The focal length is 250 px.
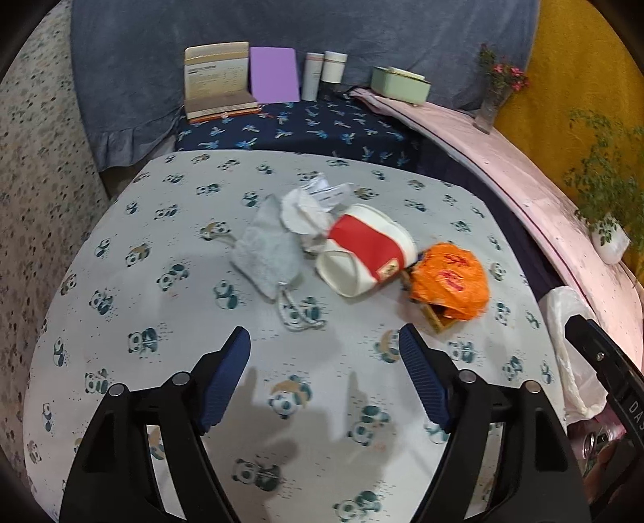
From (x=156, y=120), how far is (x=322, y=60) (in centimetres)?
59.0

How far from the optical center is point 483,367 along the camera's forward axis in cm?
20.2

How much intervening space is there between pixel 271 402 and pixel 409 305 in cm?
16.2

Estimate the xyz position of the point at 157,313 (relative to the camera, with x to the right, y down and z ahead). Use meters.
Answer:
(-0.156, 0.049, 0.192)

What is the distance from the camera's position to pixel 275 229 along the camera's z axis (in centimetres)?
23.0

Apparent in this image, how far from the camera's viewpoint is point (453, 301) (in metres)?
0.213

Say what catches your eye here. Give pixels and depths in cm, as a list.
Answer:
- paper cup (364, 251): 22.4 cm

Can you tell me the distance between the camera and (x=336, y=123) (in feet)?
2.060

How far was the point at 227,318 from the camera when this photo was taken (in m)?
0.203

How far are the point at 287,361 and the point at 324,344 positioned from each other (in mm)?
35

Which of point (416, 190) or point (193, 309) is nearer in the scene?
point (193, 309)

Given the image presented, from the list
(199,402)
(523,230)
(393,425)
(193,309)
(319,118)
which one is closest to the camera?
(199,402)

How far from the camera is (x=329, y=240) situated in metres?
0.225

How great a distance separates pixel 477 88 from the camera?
0.808m

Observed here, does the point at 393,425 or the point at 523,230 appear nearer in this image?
the point at 393,425

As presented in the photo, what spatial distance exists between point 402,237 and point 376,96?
74.8 cm

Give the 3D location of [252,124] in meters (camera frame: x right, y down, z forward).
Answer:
(-0.181, -0.349, 0.545)

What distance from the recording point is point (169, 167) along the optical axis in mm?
350
